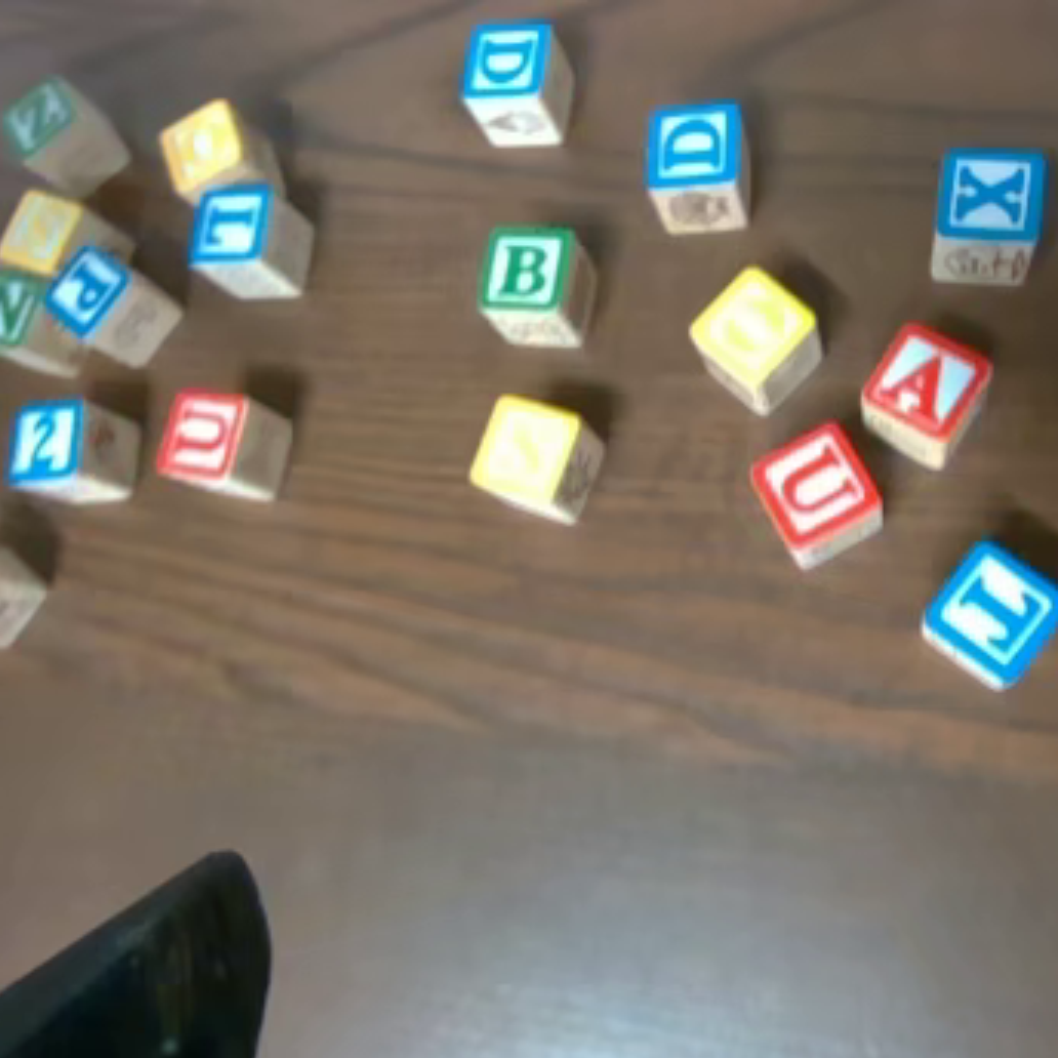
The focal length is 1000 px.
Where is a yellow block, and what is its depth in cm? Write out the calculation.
Position in the image: (533, 435)
Edge pixels: (509, 496), (543, 403)
Span in the image = √((543 - 509)² + (496 - 403)²) = 99 px
Actual span ≈ 3.2 cm
Depth = focal length × actual span / span in the image = 1000 × 3.2 / 99 = 32.3 cm
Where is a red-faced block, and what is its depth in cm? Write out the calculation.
Position in the image: (813, 481)
Edge pixels: (790, 445), (848, 547)
Span in the image = √((848 - 790)² + (547 - 445)²) = 117 px
Actual span ≈ 3.5 cm
Depth = focal length × actual span / span in the image = 1000 × 3.5 / 117 = 29.9 cm
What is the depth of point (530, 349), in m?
0.36
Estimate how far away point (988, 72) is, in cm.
34.6
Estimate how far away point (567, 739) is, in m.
0.33
